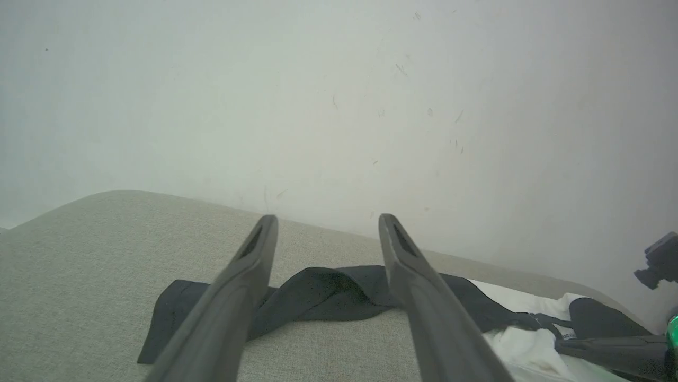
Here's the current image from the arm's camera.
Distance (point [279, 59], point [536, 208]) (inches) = 26.7
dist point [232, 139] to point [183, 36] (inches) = 8.7
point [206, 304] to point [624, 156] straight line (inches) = 33.8
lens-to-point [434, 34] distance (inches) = 19.6
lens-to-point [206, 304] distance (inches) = 2.6
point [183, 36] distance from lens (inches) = 20.2
